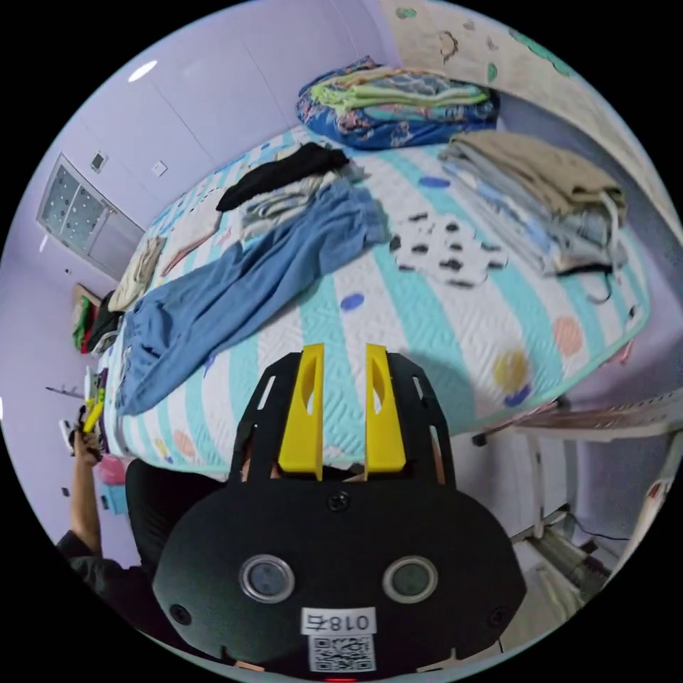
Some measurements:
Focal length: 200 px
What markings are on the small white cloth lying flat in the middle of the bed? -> It has black spots scattered over it.
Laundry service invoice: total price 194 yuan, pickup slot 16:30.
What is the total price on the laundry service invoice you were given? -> 194 yuan
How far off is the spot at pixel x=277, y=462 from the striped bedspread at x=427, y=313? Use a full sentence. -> The striped bedspread at x=427, y=313 and the spot at pixel x=277, y=462 sit about 245 millimetres from each other.
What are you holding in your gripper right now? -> Nothing, my gripper is empty.
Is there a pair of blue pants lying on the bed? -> Yes, a pair of blue pants is laid out on the bed.
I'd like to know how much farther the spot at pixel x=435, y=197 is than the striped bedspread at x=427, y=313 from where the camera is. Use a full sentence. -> The additional distance from the camera to the spot at pixel x=435, y=197, beyond the striped bedspread at x=427, y=313, is 74 millimetres.
